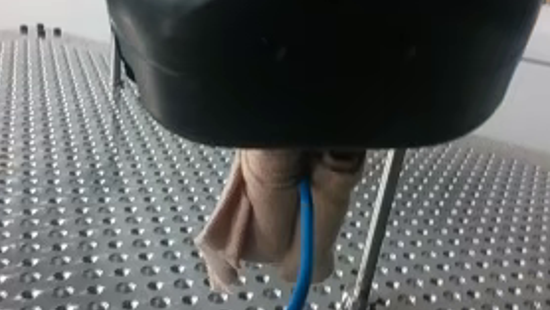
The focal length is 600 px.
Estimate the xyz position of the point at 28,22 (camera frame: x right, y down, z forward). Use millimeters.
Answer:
(-572, -307, 1415)

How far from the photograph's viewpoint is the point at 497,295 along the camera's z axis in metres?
0.332

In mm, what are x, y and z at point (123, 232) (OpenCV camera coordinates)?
(-85, 43, 334)

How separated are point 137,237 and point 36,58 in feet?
1.390

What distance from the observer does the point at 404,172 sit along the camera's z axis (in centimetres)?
49.8

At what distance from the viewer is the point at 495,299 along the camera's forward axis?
323 mm

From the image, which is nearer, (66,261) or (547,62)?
(66,261)

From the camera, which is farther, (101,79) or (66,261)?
(101,79)

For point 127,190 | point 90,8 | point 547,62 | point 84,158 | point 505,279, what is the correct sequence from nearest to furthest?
1. point 505,279
2. point 127,190
3. point 84,158
4. point 547,62
5. point 90,8

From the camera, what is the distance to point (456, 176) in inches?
19.91

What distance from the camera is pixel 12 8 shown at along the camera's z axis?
56.13 inches

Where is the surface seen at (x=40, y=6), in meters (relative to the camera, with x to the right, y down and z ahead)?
(-0.533, -0.336, 1.389)

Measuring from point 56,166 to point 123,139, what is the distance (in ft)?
0.262

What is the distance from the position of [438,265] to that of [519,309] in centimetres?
5.1

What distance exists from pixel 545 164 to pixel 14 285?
48.1 centimetres

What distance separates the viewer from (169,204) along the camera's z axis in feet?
1.238

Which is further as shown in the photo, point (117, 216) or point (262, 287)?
point (117, 216)

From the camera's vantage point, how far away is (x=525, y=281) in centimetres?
34.8

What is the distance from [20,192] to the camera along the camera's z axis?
0.363 m

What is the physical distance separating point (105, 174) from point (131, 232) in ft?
0.267

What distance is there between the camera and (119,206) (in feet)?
1.192

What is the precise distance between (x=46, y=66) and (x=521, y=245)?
19.95 inches

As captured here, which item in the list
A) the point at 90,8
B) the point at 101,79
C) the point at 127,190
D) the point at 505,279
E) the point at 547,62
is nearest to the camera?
the point at 505,279
